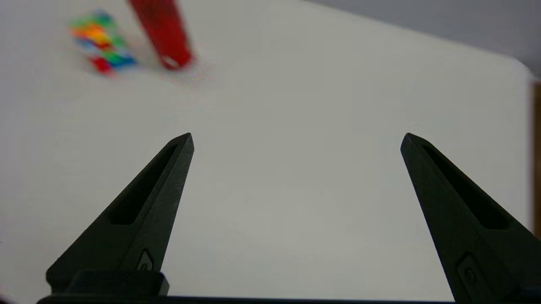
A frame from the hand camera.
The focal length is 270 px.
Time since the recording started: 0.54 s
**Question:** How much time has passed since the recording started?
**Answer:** 0.54 seconds have passed since the recording started.

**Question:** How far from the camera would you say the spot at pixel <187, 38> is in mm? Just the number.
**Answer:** 356

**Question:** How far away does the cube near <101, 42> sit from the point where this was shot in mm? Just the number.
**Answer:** 351

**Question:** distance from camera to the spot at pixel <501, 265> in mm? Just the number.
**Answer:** 69

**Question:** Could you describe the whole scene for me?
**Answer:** Two black gripper fingers reach in from the lower corners over a mostly empty white surface. Near the top left, out of focus, are a multicolored puzzle cube and a red cylindrical object. A grey area shows beyond the edge of the surface at the top right.

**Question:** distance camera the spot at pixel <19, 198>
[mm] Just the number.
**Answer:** 311

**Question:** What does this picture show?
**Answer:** It shows an open black gripper above a white surface, with a blurry colorful puzzle cube and a red cylindrical object in the background.

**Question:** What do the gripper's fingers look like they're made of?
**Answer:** Probably black plastic

